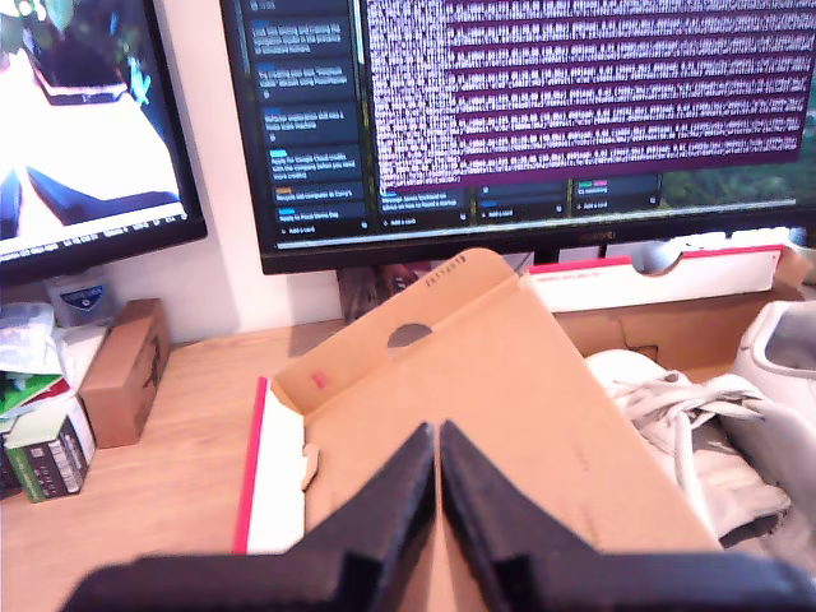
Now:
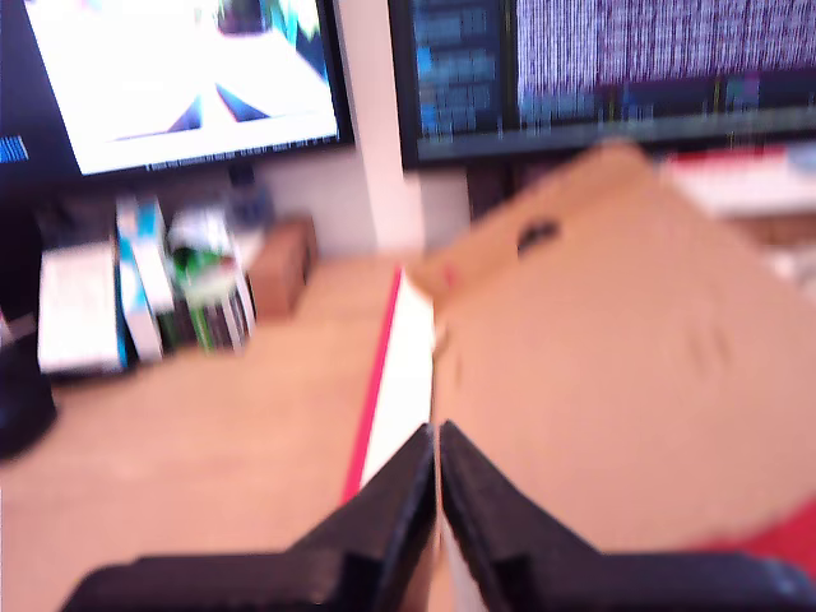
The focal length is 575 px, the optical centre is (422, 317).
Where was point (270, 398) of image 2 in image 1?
[114, 558]
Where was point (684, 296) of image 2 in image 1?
[553, 451]
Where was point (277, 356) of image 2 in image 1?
[121, 493]
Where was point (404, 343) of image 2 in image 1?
[270, 483]
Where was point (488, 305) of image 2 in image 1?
[361, 421]
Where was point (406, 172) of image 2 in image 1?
[265, 268]
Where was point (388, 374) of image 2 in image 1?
[251, 536]
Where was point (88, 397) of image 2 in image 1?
out of view
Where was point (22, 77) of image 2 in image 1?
out of view
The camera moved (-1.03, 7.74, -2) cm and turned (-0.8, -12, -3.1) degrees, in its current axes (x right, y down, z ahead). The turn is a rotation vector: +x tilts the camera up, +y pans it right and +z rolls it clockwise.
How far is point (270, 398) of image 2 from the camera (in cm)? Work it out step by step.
Same point in image 1: (114, 558)
Lens distortion: small
Without the rotation = (114, 558) rotated by (0.8, 12, 3.1) degrees = (245, 517)
Disparity in y = 517 - 398 = 119 px
Pixels from centre = 517 - 317 = 200 px
Depth = (focal length * move down - pixels from centre * move ahead) / disparity = (575 * 7.74 - 200 * (-2)) / 119 = (4450.5 - (-400)) / 119 = 4850.5 / 119 = 40.8 cm
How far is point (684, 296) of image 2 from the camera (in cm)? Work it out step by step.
Same point in image 1: (553, 451)
Lens distortion: small
Without the rotation = (553, 451) rotated by (0.8, 12, 3.1) degrees = (679, 463)
Disparity in y = 463 - 296 = 167 px
Pixels from centre = 463 - 317 = 146 px
Depth = (focal length * move down - pixels from centre * move ahead) / disparity = (575 * 7.74 - 146 * (-2)) / 167 = (4450.5 - (-292)) / 167 = 4742.5 / 167 = 28.4 cm
